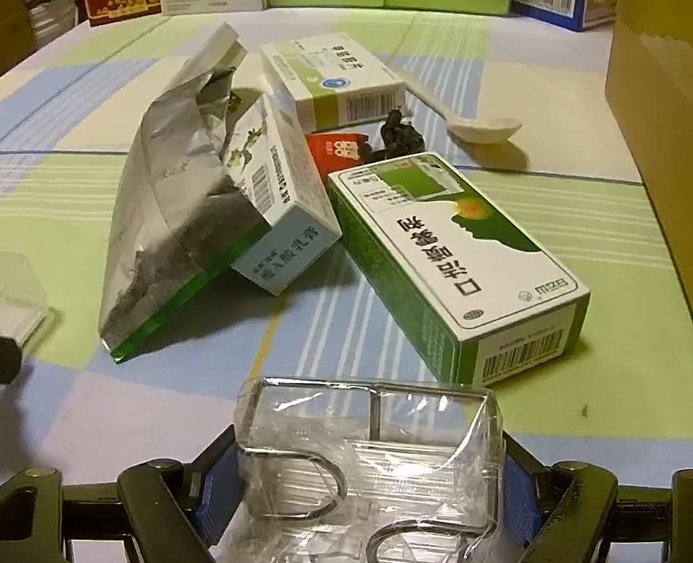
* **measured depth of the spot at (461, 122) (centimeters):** 31.6
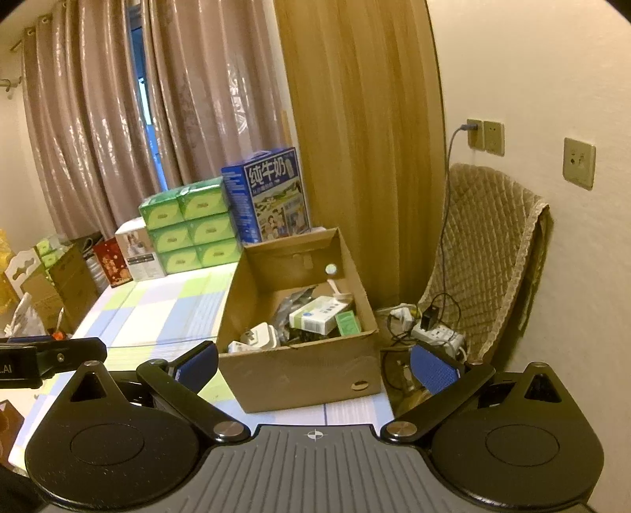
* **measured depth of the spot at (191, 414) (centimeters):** 6.0
